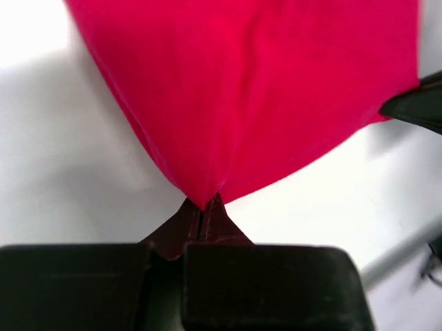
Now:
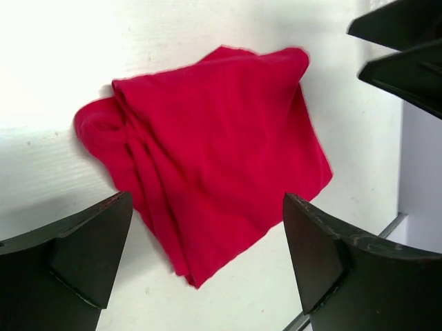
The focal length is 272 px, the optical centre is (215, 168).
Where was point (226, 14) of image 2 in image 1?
out of view
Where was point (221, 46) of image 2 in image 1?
out of view
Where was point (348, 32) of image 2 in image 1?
out of view
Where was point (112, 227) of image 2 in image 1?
on the gripper
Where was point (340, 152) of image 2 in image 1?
out of view
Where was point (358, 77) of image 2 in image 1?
moved
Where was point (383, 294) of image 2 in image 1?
on the gripper
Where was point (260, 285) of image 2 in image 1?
[339, 220]
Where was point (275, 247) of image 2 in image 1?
[371, 171]
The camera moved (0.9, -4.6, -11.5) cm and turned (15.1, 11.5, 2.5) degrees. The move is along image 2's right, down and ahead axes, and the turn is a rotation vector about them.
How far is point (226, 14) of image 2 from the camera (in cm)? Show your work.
Same point in image 1: out of view, so can't triangulate
Depth: about 27.5 cm
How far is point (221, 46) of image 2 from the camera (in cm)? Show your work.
Same point in image 1: out of view, so can't triangulate
Depth: about 27.4 cm
